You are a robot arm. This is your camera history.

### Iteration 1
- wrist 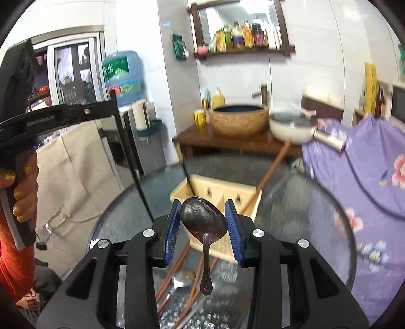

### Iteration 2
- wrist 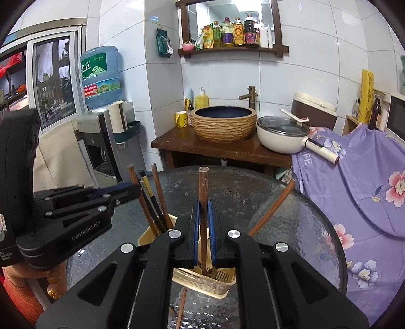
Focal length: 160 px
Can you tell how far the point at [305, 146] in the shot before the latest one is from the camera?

667 millimetres

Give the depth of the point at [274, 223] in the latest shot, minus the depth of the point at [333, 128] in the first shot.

-182 millimetres

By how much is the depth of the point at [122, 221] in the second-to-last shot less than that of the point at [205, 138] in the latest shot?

419 millimetres

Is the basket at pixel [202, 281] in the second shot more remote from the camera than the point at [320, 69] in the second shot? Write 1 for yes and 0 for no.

0

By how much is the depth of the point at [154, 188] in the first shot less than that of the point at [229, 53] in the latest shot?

327 millimetres

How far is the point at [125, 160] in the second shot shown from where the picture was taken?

946 millimetres

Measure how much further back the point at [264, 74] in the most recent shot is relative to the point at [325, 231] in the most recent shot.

563 millimetres

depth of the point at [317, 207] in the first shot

352 millimetres

